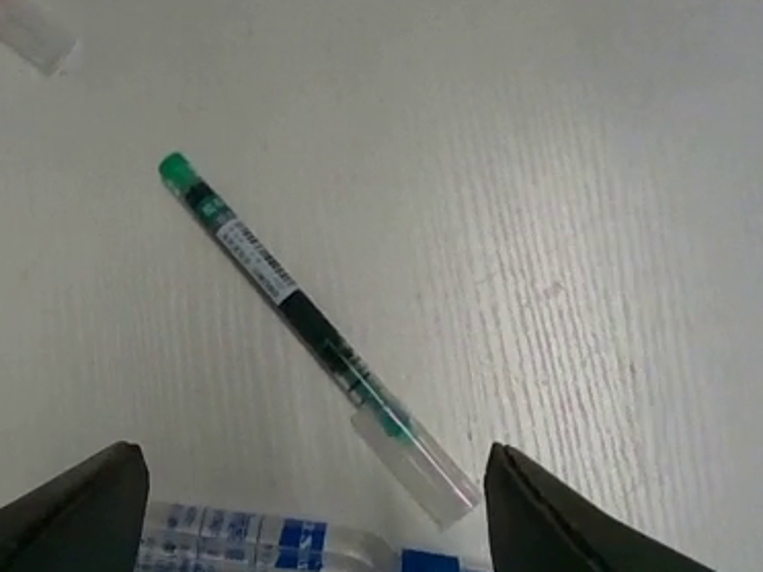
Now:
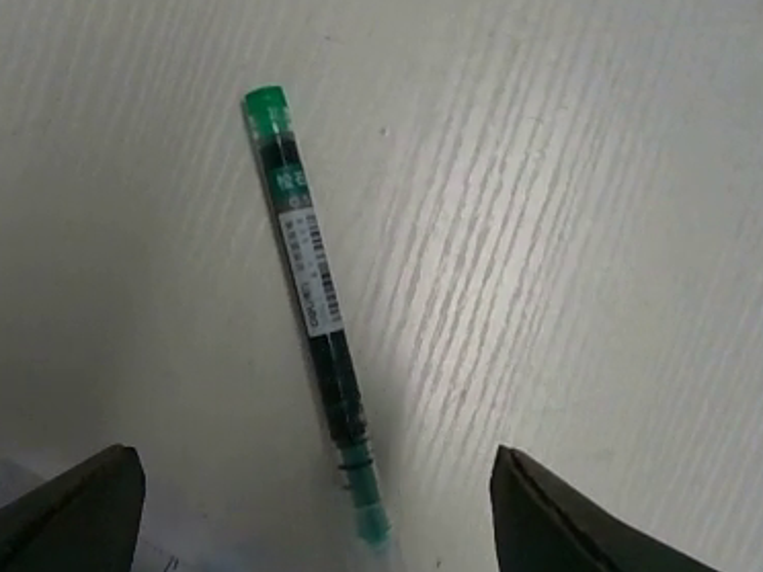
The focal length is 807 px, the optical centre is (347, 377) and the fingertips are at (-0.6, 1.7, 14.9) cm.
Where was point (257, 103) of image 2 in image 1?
[167, 170]
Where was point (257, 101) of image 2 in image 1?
[167, 168]
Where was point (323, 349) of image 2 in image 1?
[294, 310]
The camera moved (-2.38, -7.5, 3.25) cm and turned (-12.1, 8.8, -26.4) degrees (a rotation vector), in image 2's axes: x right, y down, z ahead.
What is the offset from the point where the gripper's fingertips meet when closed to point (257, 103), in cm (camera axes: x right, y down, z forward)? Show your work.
Match in image 1: (167, 170)
Lens distortion: small
With the camera's turn undone = (167, 170) rotated by (12.1, -8.8, 26.4) degrees = (182, -131)
Disparity in y = -131 - 103 = -234 px
Pixels from centre = -131 - 377 = -508 px
Depth = (focal length × move down - pixels from centre × move ahead) / disparity = (807 × (-7.5) - (-508) × 3.25) / (-234) = (-6052.5 - (-1651)) / (-234) = -4401.5 / (-234) = 18.8 cm
Right of the camera = (x - centre x) × depth / focal length = (257 - 347) × 18.8 / 807 = -2.1 cm
Down from the camera = (y - centre y) × depth / focal length = (103 - 377) × 18.8 / 807 = -6.4 cm
From the fingertips = (right, down, depth) - fingertips = (-2.1, -6.4, 18.8) - (-0.6, 1.7, 14.9) = (-1.5, -8.1, 3.9) cm
Between the fingers? no
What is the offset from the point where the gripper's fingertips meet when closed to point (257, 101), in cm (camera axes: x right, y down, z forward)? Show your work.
Match in image 1: (167, 168)
Lens distortion: small
With the camera's turn undone = (167, 168) rotated by (12.1, -8.8, 26.4) degrees = (183, -134)
Disparity in y = -134 - 101 = -235 px
Pixels from centre = -134 - 377 = -511 px
Depth = (focal length × move down - pixels from centre × move ahead) / disparity = (807 × (-7.5) - (-511) × 3.25) / (-235) = (-6052.5 - (-1660.75)) / (-235) = -4391.75 / (-235) = 18.7 cm
Right of the camera = (x - centre x) × depth / focal length = (257 - 347) × 18.7 / 807 = -2.1 cm
Down from the camera = (y - centre y) × depth / focal length = (101 - 377) × 18.7 / 807 = -6.4 cm
From the fingertips = (right, down, depth) - fingertips = (-2.1, -6.4, 18.7) - (-0.6, 1.7, 14.9) = (-1.5, -8.1, 3.8) cm
Between the fingers? no
